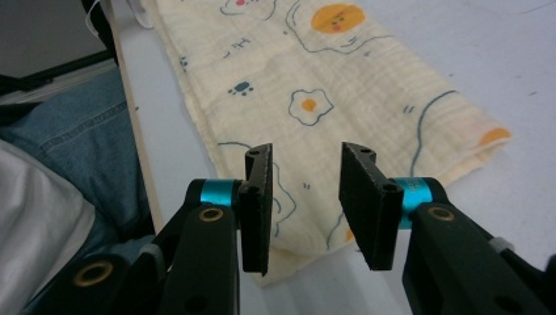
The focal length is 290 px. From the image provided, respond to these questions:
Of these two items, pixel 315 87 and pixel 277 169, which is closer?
pixel 277 169

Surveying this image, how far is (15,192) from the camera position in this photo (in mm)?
240

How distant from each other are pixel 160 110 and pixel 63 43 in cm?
173.1

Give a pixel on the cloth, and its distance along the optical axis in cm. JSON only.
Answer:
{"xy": [328, 85], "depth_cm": 18.9}

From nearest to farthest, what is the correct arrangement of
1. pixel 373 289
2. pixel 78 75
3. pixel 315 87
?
pixel 373 289, pixel 315 87, pixel 78 75

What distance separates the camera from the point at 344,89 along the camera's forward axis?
0.606 ft

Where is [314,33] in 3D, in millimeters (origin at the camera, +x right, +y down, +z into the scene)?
(27, -93, 214)

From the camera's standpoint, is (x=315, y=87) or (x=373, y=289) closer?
(x=373, y=289)

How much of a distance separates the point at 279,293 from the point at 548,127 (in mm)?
164

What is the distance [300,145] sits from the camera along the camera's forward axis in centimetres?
16.6

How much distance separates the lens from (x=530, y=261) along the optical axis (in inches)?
4.69

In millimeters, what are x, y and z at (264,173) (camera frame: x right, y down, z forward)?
(-4, 5, 83)

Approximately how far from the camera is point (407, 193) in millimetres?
75

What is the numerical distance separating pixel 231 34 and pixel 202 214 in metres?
0.201

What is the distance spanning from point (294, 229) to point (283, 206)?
0.51 inches

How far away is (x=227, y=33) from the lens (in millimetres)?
235

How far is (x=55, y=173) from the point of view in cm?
28.6

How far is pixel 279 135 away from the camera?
0.172 meters
